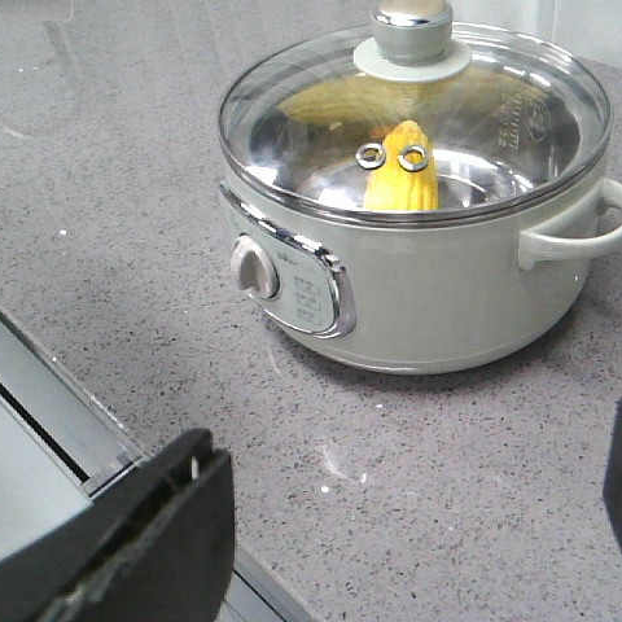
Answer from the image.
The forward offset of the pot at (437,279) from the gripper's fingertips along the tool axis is 21.8 centimetres.
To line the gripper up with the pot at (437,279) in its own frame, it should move 1.3 centimetres to the right and 3.8 centimetres down.
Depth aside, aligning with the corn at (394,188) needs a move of 1.0 centimetres to the left and 0.1 centimetres up.
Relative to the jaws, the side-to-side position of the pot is 1.3 centimetres to the right.
